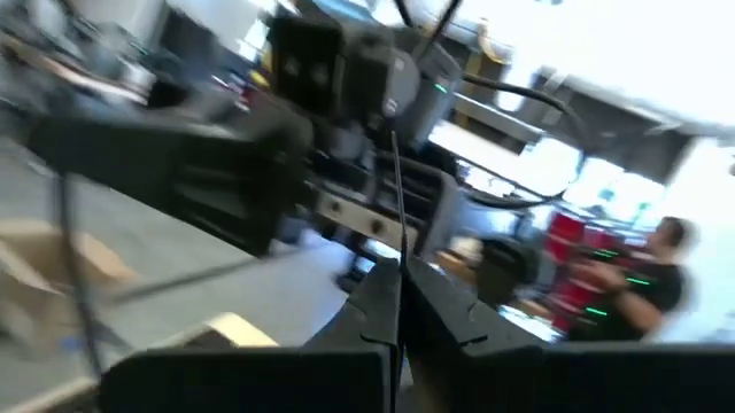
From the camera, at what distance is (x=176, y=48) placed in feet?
12.877

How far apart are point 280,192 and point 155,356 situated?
112 mm

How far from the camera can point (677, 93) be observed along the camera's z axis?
3232 mm

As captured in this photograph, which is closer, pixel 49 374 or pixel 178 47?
pixel 49 374

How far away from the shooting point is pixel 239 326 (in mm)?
755

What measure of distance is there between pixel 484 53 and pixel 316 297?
3.250m

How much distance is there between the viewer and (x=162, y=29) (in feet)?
12.446

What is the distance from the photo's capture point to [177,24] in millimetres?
3877

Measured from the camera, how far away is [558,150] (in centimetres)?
413.5

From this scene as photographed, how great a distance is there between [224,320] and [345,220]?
27.24 inches

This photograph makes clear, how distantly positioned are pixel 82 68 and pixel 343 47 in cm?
377.3

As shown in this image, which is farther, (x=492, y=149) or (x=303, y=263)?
(x=492, y=149)

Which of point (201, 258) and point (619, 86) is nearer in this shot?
point (201, 258)

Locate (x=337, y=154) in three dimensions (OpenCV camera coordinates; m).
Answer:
(-0.016, -0.027, 0.179)

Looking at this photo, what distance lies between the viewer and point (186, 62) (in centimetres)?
402.4

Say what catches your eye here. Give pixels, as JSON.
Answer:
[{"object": "thin dark wire", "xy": [399, 186]}, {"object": "person", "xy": [643, 275]}]

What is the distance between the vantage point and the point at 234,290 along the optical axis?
2.608 meters

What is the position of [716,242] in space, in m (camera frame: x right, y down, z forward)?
(3.237, 0.308, 3.447)
